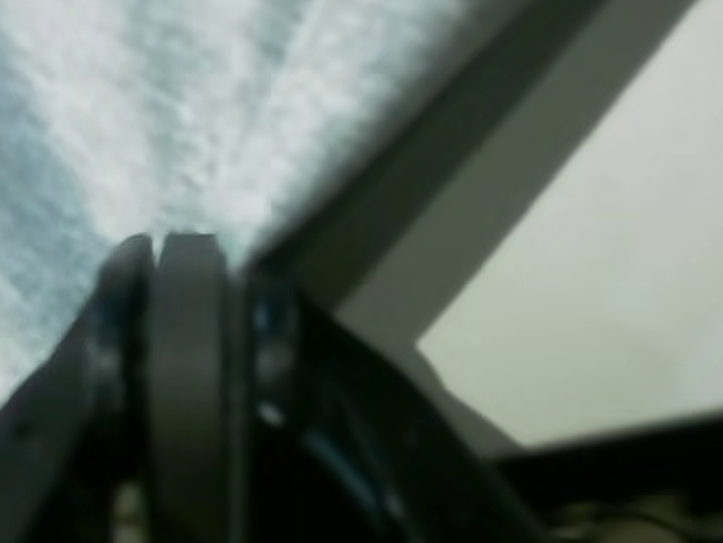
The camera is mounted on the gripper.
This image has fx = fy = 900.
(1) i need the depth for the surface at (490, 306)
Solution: 0.109 meters.
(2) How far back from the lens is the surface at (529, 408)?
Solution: 0.109 meters or so.
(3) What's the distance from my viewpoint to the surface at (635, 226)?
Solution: Roughly 0.107 meters from the viewpoint.
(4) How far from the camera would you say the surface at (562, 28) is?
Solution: That's 0.105 meters.
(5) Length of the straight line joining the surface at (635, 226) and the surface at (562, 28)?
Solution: I get 0.024 meters.
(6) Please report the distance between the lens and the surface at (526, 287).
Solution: That's 0.108 meters.
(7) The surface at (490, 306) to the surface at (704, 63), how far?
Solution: 0.034 meters
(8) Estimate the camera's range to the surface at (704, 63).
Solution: Roughly 0.103 meters from the viewpoint.
